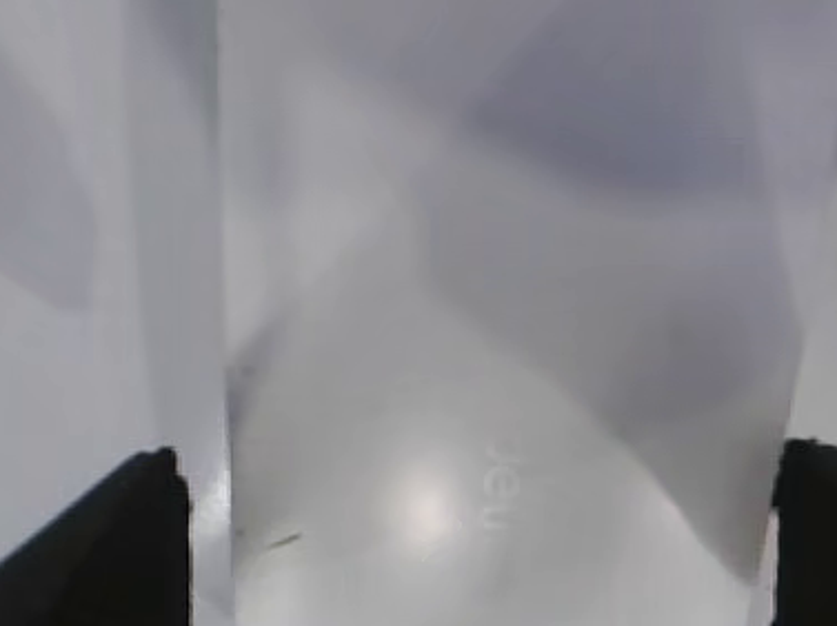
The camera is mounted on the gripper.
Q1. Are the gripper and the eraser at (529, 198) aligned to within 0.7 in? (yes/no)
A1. No.

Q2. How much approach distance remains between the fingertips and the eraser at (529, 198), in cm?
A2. 0.6 cm ahead.

